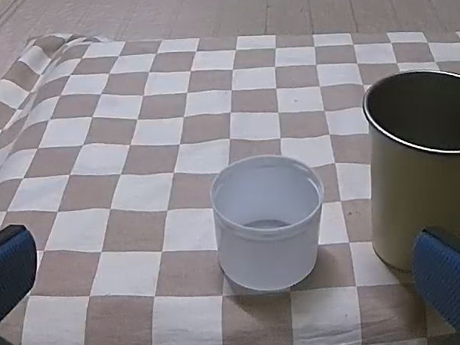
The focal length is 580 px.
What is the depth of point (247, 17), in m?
0.86
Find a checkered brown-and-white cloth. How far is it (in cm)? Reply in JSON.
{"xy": [100, 145], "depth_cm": 46.1}
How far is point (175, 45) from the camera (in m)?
0.61
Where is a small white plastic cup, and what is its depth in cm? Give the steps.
Pixel: (265, 200)
Edges: (266, 155), (266, 291)
Size in the image = 291 - 155 = 136 px
Real size ~ 8.4 cm
Distance = focal length * real size / size in the image = 580 * 8.4 / 136 = 35.8 cm
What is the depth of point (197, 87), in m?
0.54
